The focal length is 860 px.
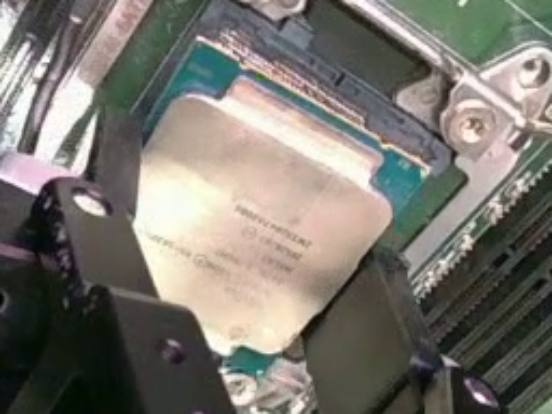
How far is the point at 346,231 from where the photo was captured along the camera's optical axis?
14.6cm

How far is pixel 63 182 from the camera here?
0.113m

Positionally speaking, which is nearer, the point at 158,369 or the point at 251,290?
the point at 158,369

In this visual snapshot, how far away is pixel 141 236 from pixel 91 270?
0.048m

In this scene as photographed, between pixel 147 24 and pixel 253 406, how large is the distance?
8.4 centimetres

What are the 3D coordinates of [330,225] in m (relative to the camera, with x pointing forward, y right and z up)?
(0.145, 0.009, -0.003)

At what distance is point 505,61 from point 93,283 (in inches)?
3.52

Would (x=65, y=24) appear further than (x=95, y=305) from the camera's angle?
Yes

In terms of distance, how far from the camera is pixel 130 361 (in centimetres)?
7.9

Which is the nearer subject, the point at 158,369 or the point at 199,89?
the point at 158,369

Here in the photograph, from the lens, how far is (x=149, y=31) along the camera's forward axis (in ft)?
0.472

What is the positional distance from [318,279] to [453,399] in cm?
4.0

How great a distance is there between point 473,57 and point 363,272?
1.63 inches

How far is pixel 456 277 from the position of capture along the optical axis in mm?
173

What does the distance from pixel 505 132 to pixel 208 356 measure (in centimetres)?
8.8

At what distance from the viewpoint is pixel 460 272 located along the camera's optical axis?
173 mm

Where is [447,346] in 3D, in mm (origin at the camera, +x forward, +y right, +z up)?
(181, 35, -29)

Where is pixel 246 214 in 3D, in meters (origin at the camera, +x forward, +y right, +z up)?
(0.143, -0.005, -0.001)

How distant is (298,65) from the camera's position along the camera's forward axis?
0.144 meters

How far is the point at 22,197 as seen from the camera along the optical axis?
115 mm

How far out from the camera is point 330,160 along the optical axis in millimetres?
140
